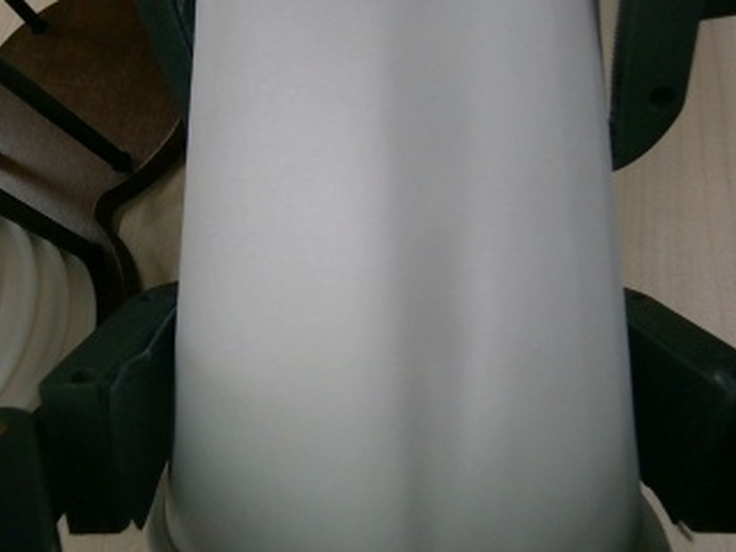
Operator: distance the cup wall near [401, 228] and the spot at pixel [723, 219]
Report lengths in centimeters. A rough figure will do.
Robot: About 15cm
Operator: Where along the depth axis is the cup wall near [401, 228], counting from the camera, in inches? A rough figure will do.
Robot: About 2in
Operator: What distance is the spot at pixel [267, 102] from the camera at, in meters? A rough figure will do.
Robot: About 0.06m
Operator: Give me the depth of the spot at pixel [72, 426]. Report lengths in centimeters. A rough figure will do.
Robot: About 6cm
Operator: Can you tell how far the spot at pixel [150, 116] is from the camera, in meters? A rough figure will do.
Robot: About 0.19m
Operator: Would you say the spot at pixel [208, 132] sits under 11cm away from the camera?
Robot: Yes
